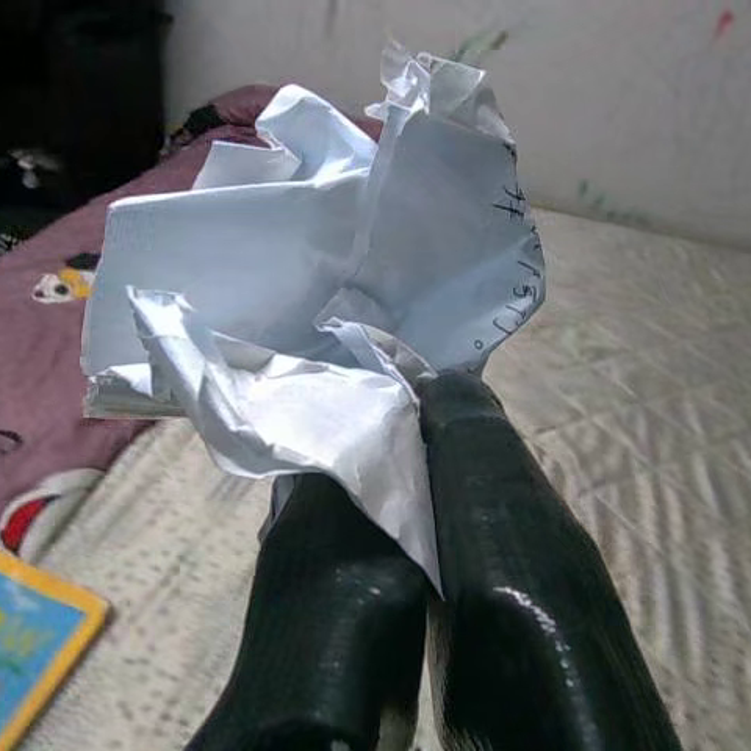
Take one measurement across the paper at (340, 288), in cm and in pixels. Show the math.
Real size: about 6.4 cm
Edges: (110, 208), (497, 343)
Size in the image = sqrt((497 - 110)^2 + (343 - 208)^2) = 410 px
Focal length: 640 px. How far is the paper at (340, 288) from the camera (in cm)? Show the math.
Distance = focal length * real size / size in the image = 640 * 6.4 / 410 = 10.0 cm
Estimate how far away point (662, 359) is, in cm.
89.9
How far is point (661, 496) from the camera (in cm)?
67.4
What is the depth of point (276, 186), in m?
0.099
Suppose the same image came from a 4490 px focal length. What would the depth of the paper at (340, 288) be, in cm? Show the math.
Distance = focal length * real size / size in the image = 4490 * 6.4 / 410 = 70.1 cm
